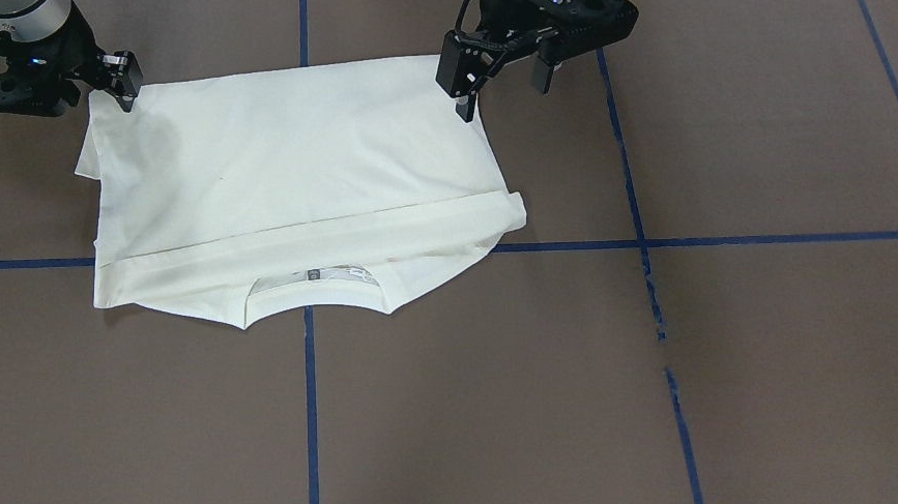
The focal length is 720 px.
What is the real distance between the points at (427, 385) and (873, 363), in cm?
51.0
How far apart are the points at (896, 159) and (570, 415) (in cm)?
55.8
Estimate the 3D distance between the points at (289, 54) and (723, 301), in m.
0.612
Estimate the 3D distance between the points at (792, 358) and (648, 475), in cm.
22.5
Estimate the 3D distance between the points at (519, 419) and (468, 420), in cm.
5.5
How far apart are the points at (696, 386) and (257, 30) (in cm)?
68.4
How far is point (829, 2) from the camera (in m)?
1.021
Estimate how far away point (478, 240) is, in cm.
83.5
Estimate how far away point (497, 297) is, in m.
0.820
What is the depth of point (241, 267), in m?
0.806
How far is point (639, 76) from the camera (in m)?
0.961
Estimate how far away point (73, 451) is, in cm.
73.5
